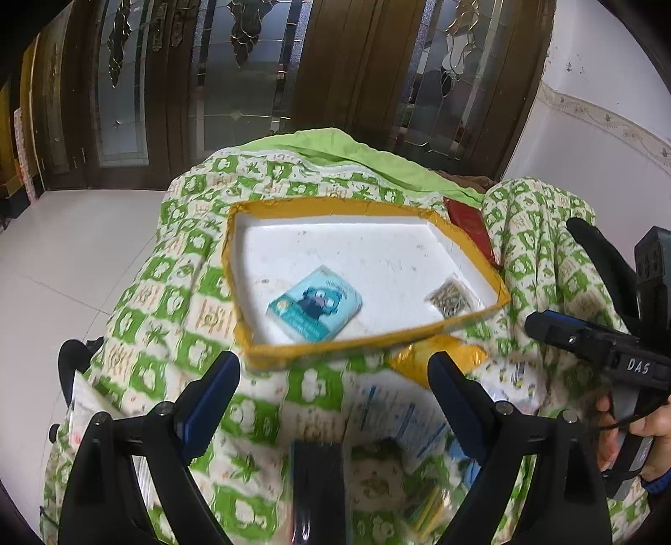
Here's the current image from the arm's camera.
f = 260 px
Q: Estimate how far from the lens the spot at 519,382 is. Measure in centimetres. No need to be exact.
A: 16 centimetres
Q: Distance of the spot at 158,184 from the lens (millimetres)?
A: 1116 millimetres
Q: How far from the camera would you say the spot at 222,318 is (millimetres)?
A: 212 millimetres
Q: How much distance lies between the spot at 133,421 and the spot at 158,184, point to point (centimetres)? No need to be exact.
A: 152 centimetres
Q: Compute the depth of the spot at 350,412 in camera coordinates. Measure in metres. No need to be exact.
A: 0.18 metres
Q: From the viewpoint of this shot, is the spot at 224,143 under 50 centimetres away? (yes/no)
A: no
